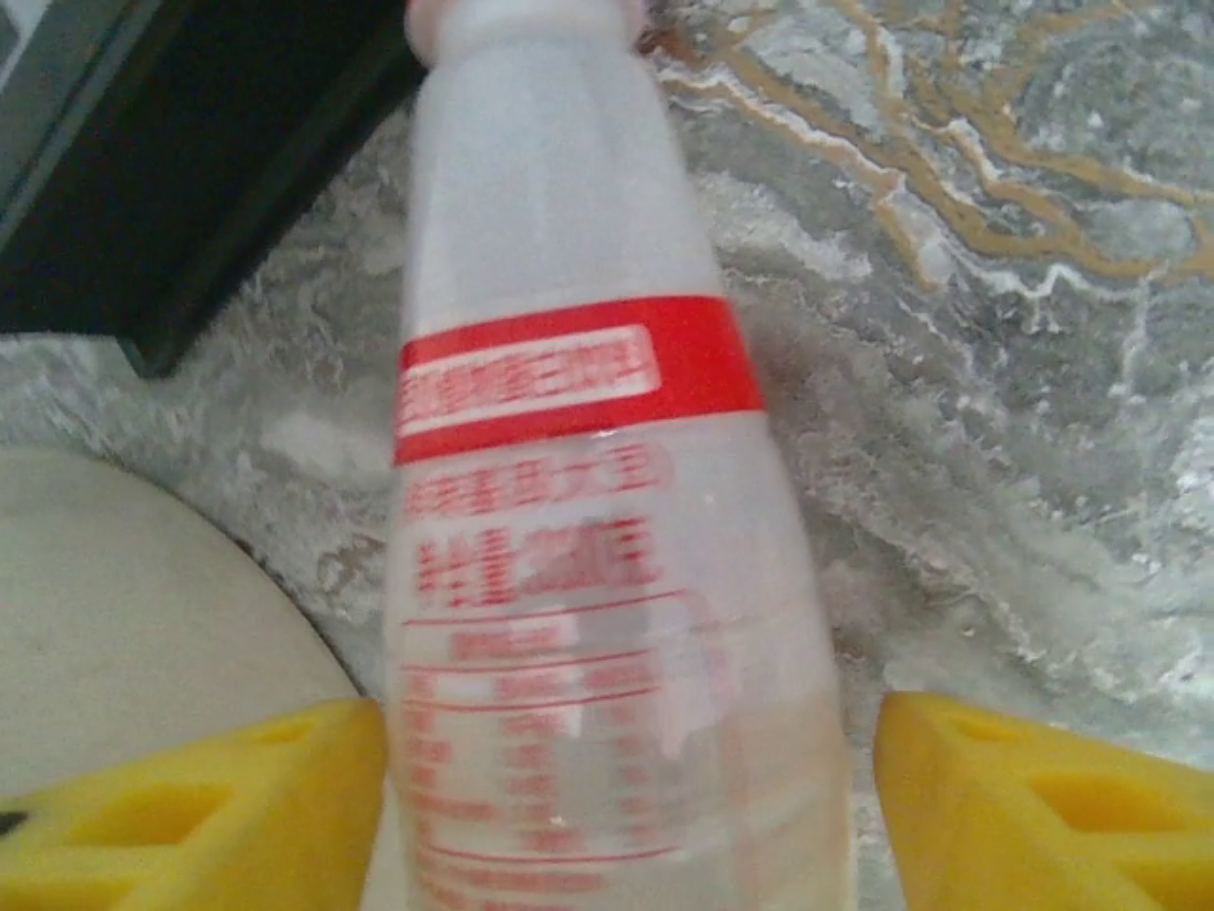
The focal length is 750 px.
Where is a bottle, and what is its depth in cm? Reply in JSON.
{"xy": [617, 731], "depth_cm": 7.1}
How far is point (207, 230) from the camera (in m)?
0.132
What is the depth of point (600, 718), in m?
0.071
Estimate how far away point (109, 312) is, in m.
0.137
